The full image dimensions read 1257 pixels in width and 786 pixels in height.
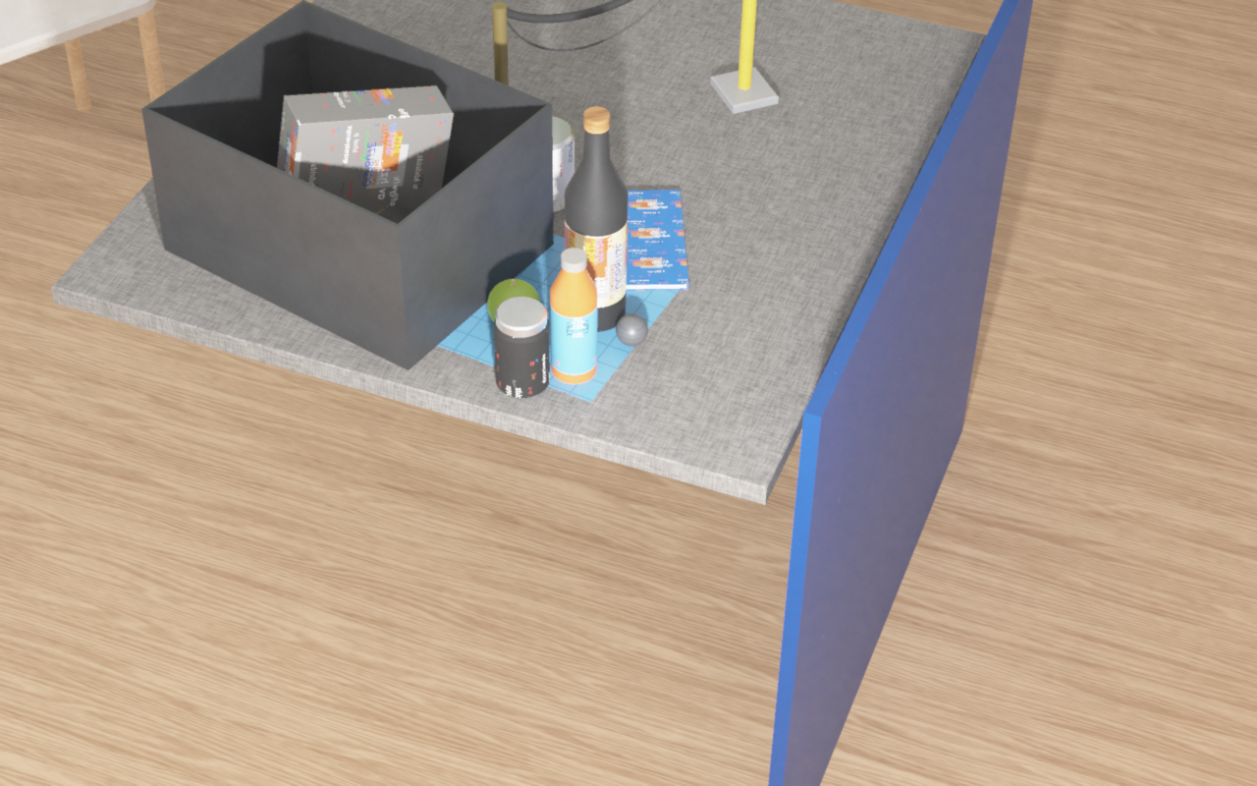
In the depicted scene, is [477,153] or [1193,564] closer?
[477,153]

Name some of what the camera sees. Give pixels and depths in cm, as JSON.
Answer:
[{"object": "jar", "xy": [521, 347], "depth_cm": 255.7}, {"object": "bottle", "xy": [573, 320], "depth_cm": 257.2}]

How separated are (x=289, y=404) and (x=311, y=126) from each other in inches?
48.15

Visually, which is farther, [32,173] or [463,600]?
[32,173]

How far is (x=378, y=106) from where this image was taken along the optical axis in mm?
2660

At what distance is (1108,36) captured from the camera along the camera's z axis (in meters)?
4.644

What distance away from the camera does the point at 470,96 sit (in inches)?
108.64

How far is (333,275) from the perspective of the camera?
8.632 ft

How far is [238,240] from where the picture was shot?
2706 millimetres

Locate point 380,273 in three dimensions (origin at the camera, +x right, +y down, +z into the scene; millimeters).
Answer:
(-291, -140, 2573)

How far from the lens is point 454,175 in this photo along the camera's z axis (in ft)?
9.404

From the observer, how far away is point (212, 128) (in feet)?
9.155

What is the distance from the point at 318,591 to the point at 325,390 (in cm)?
46.9

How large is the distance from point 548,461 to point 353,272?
3.662 feet

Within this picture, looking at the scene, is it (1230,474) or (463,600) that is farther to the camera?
(1230,474)

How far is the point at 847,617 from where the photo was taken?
2.998m

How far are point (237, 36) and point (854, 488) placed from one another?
230.7cm

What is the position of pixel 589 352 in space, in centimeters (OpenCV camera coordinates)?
(-4.6, -4.9, 261.5)
